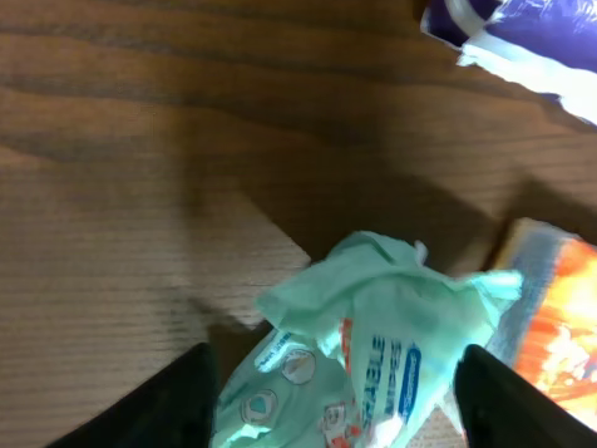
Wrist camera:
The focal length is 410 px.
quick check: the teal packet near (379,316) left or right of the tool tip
right
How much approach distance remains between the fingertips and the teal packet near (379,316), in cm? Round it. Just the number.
1
